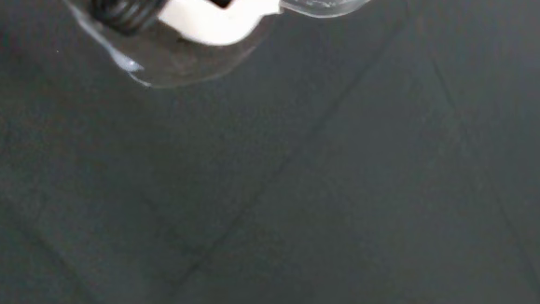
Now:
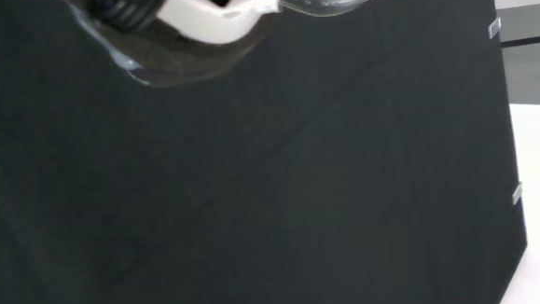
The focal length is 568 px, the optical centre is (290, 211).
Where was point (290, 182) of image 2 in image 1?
[335, 162]
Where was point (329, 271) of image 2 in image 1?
[396, 248]
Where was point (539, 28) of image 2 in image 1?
out of view
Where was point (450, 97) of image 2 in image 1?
[492, 45]
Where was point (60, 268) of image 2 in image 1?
[116, 285]
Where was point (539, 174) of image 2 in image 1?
out of view
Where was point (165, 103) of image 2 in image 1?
[189, 106]
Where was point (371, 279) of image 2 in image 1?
[444, 249]
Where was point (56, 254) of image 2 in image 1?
[109, 272]
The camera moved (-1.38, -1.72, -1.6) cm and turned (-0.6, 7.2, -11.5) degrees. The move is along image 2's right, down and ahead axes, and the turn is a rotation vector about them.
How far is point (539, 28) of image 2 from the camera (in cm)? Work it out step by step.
Match in image 1: out of view, so can't triangulate
Estimated depth ≈ 206.8 cm
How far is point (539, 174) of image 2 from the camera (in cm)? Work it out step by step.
Match in image 1: out of view, so can't triangulate
Estimated depth ≈ 117.9 cm
